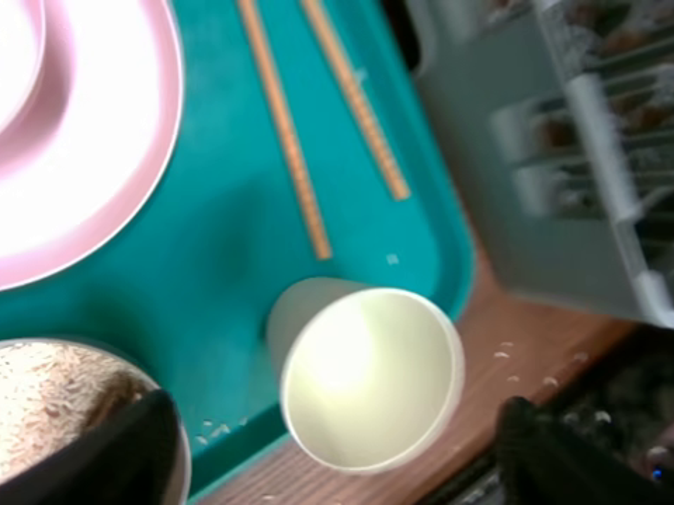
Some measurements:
(1) Taking 40 cm as the threshold, is the surface at 309,56 beyond it from the camera? Answer in JSON.
Solution: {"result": false}
(2) From where this photo was taken, how far away is the surface at 563,321, in cm? Answer in JSON.
Solution: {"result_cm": 32.3}
(3) Along the viewing direction, how far away is the surface at 117,333, in cm? Answer in JSON.
Solution: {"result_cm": 22.5}
